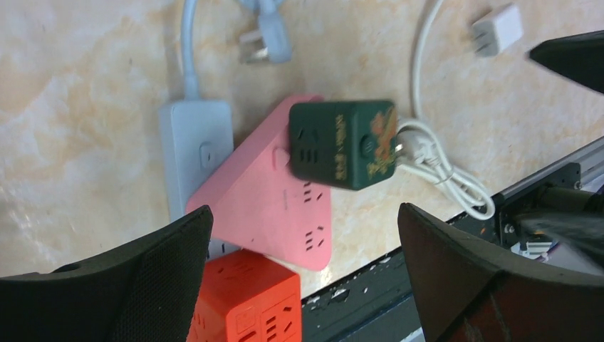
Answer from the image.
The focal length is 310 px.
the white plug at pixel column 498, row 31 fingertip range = 0.314 metres.
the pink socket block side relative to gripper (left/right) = Left.
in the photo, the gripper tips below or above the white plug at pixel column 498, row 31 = Below.
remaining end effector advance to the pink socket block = 0.040 metres.
